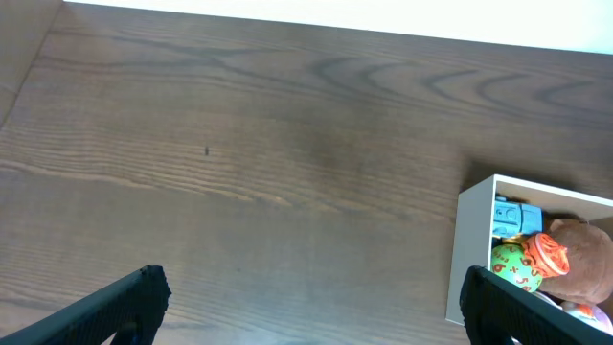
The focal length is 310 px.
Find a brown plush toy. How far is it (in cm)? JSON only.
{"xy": [584, 287], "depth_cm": 37.0}
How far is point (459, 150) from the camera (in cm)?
51.0
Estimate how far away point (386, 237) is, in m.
0.468
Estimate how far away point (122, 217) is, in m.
0.478
